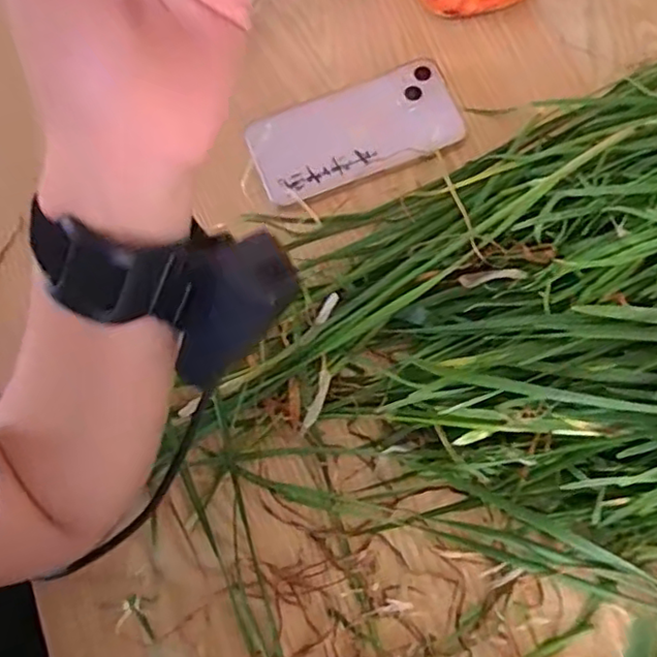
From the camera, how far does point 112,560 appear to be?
384 millimetres

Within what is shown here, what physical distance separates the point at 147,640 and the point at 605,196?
367 millimetres

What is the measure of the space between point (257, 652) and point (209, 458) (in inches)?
4.42

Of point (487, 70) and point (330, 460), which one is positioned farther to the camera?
point (487, 70)

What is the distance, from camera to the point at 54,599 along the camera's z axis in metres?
0.38

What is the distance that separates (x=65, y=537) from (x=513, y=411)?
249 millimetres

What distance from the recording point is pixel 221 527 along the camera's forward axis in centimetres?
38.7

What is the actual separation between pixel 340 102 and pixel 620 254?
0.720 ft

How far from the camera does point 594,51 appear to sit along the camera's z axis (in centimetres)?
46.9

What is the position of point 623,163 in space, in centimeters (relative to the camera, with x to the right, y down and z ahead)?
(17.8, -9.9, 39.1)

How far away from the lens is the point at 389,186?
453 mm

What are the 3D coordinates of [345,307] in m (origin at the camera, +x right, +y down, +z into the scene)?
(0.011, -0.013, 0.410)

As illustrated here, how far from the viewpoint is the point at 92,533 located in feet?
1.11

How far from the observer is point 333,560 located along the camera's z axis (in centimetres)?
37.9

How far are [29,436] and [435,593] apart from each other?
0.23 meters

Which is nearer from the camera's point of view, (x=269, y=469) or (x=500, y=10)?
(x=269, y=469)

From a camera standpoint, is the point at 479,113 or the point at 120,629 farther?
the point at 479,113

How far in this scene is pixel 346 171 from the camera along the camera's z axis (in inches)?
17.68

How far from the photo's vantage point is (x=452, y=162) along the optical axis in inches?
17.91

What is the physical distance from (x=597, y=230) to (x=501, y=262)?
0.06 m

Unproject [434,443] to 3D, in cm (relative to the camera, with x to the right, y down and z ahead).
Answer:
(6.4, 6.9, 39.0)
